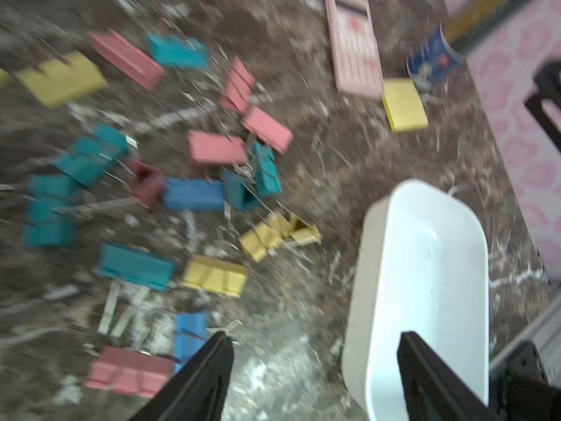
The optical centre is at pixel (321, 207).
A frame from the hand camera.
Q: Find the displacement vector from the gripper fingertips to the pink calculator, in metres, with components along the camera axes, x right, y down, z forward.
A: (0.064, -0.230, 0.248)
